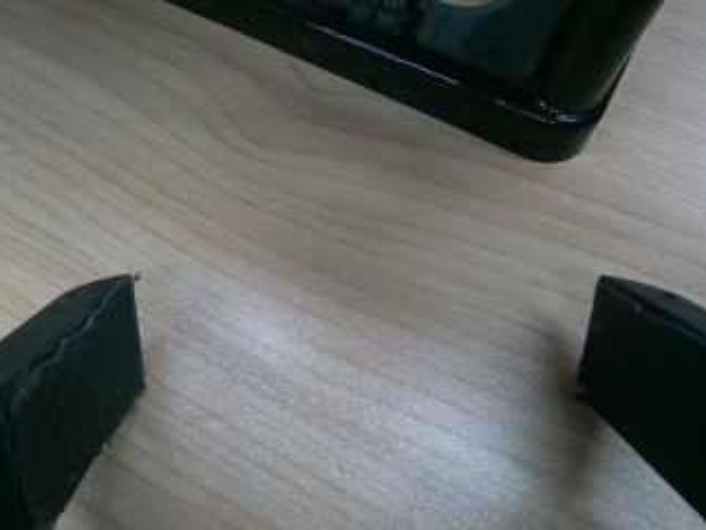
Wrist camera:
The depth of point <466, 237> is 11.4 centimetres.
The picture puts point <62, 438> at a depth of 6.3 centimetres.
Relative to the camera, point <219, 319> sits at a depth of 10.1 centimetres.
